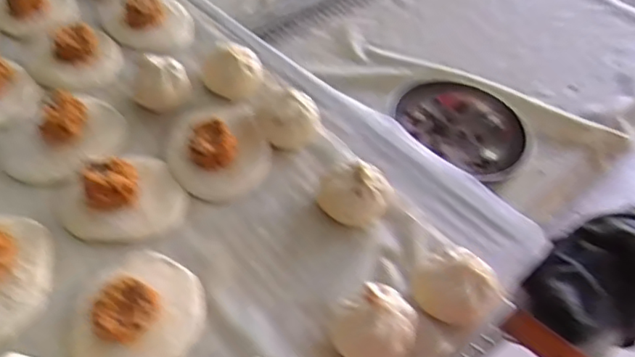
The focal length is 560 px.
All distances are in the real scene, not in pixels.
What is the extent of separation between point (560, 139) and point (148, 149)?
46.5 cm

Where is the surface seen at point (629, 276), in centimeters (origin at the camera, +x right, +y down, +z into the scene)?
(31.4, 10.0, 60.5)

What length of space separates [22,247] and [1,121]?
0.140 meters

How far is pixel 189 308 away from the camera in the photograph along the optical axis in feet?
1.305

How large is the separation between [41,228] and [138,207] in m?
0.075

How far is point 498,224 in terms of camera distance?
1.667 feet

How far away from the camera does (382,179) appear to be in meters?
0.471

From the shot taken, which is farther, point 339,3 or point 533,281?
point 339,3

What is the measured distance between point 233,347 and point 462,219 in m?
0.234

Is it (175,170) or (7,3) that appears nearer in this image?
(175,170)

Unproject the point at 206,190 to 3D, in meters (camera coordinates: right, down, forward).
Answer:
(-0.094, 0.010, 0.469)

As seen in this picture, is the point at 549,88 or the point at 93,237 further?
the point at 549,88

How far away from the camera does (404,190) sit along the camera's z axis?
1.683 feet

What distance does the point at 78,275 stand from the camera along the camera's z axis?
0.399 metres

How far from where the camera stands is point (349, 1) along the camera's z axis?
0.827m

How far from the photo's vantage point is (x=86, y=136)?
18.48 inches

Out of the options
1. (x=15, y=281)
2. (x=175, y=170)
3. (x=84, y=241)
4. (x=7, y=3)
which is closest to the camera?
(x=15, y=281)

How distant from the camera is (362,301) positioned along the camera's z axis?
388 millimetres

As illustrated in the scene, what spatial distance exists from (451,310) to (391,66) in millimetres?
383

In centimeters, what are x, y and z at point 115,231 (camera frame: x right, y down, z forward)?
(-15.9, 4.2, 43.0)

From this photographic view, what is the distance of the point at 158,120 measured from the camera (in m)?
0.518

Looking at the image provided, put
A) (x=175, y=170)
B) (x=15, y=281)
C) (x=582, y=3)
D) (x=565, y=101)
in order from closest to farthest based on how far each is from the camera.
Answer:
(x=15, y=281)
(x=175, y=170)
(x=565, y=101)
(x=582, y=3)

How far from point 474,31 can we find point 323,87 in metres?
0.318
